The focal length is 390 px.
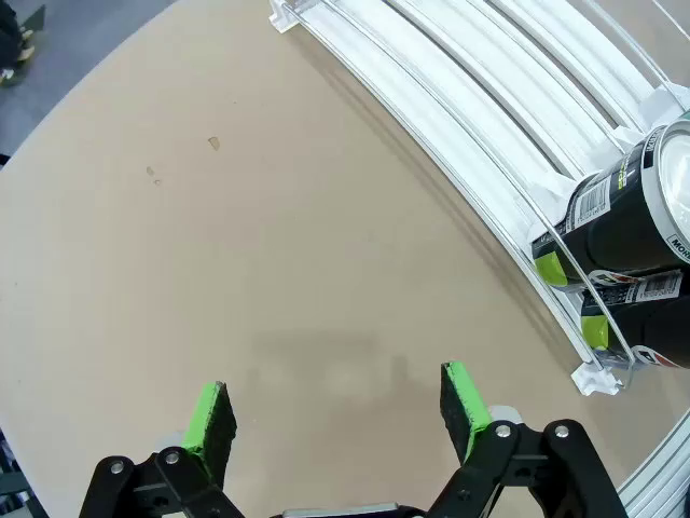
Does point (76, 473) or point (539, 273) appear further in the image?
point (76, 473)

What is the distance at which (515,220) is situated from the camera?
24.2 centimetres

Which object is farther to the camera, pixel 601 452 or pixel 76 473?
pixel 76 473

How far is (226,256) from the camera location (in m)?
0.265

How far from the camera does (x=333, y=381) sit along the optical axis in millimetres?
246

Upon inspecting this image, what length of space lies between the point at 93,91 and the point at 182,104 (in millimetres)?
123

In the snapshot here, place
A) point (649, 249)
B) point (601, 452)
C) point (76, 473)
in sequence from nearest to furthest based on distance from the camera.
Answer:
point (649, 249) → point (601, 452) → point (76, 473)

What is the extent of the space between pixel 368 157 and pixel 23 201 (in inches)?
13.61

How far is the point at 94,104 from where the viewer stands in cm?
30.3

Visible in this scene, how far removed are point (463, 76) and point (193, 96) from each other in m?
0.215

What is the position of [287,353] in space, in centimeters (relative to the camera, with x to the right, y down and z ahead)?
(-3.7, 5.9, 25.1)

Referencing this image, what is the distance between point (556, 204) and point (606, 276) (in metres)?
0.094

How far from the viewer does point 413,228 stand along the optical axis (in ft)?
0.834

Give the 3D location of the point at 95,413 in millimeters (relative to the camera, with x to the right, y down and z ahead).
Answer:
(-204, 124, 260)

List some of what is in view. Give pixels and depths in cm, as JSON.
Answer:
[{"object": "rack", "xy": [474, 120], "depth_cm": 25.4}]

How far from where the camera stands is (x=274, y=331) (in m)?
0.254

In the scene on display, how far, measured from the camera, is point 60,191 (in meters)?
0.293

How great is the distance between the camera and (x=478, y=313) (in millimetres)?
243
